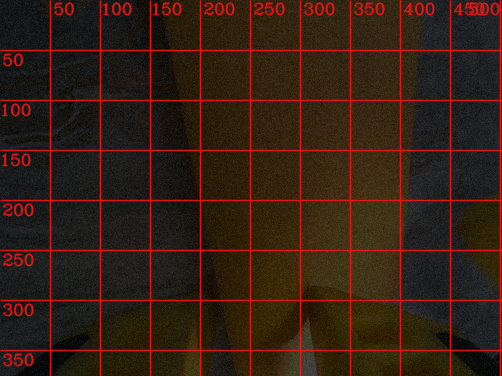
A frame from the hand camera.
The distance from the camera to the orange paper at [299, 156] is 87 mm.
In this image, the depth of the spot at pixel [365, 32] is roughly 90 mm.
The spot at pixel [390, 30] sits 96 mm from the camera.
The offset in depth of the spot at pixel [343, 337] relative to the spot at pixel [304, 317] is -40 mm.
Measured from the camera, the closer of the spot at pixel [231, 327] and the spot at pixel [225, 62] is the spot at pixel [225, 62].
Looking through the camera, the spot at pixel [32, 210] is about 62 mm away.
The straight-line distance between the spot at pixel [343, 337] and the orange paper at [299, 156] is 47 mm.
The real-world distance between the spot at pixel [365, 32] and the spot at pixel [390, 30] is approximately 12 mm.
